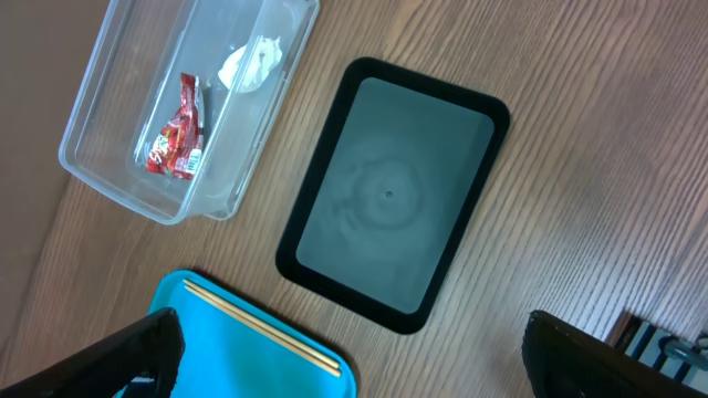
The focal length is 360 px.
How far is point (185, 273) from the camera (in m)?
0.48
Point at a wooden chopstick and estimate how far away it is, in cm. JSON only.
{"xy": [291, 343], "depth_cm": 45.6}
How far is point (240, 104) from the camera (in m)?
0.40
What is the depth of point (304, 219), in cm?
45.3
